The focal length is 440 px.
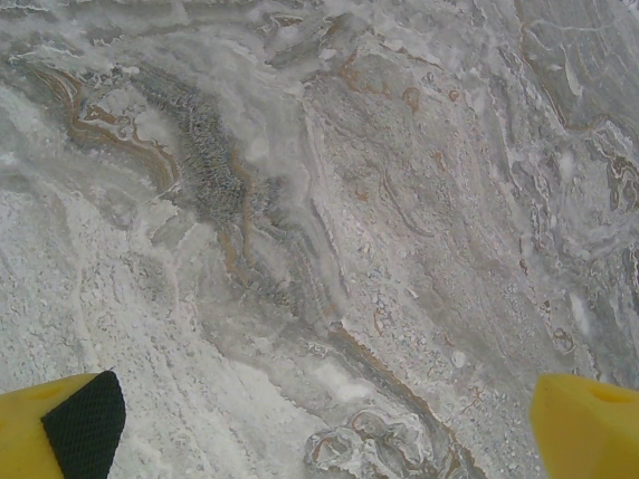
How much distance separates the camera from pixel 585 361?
32.0 cm

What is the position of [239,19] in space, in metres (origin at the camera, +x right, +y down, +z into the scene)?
(-0.044, -0.121, 0.238)

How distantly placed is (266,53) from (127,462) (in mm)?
220

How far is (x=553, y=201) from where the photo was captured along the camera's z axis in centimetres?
32.0

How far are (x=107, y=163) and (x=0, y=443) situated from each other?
168 millimetres

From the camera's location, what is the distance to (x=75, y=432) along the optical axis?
78 millimetres

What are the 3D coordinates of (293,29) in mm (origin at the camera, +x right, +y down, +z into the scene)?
(-15, -121, 250)

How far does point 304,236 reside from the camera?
0.24 meters

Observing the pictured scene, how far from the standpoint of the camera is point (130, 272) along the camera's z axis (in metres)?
0.21

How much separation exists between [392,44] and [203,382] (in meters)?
0.23

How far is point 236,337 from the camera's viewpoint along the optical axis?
8.85 inches

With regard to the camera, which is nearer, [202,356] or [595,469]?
[595,469]

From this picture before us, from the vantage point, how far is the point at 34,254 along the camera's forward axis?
19.3 cm

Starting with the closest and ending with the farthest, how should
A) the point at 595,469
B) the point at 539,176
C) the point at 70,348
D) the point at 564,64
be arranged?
1. the point at 595,469
2. the point at 70,348
3. the point at 539,176
4. the point at 564,64

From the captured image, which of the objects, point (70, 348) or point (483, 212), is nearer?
point (70, 348)

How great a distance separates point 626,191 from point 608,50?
0.387 feet

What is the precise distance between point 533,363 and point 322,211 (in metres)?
0.18

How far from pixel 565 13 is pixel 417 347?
0.950 feet

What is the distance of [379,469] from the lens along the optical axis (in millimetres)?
250

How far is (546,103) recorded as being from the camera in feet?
1.07

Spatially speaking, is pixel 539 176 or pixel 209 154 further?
pixel 539 176

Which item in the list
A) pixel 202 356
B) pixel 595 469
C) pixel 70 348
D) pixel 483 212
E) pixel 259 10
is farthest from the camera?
pixel 483 212

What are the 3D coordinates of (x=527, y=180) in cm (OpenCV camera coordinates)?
(14.9, -4.2, 31.2)
